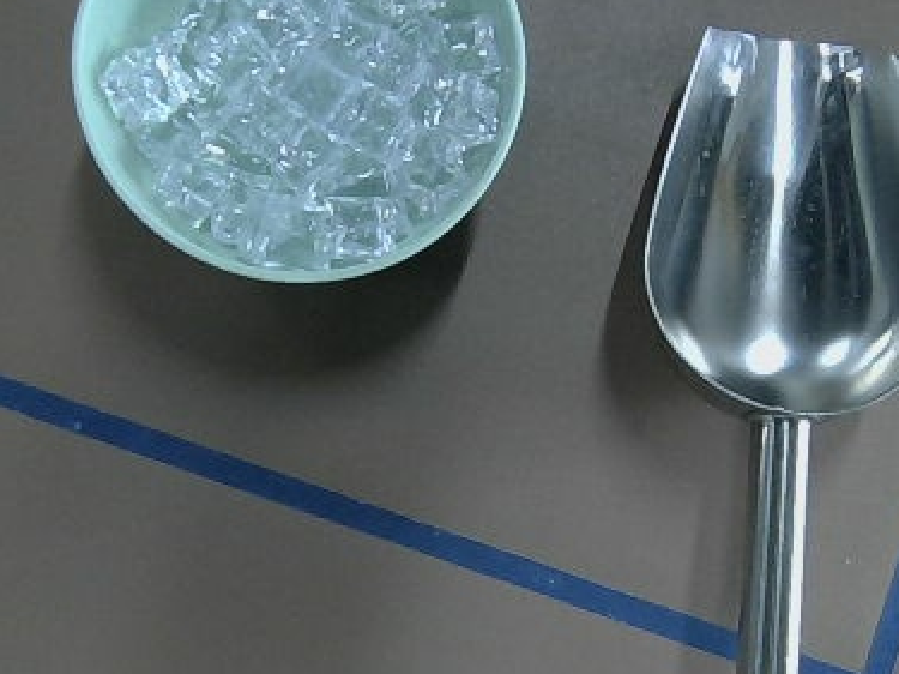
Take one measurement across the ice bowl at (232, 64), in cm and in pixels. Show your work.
True span: about 13.5 cm
Edge pixels: (73, 64), (523, 64)
Span in pixels = 523 - 73 = 450 px
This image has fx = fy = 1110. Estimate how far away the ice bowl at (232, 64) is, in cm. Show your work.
Distance from the camera = focal length * true span / span in pixels = 1110 * 13.5 / 450 = 33.3 cm
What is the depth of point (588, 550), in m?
0.385
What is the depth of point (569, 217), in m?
0.395
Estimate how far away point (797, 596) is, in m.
0.340
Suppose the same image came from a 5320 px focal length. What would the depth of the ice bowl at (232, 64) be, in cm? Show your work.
Distance from the camera = focal length * true span / span in pixels = 5320 * 13.5 / 450 = 159.6 cm
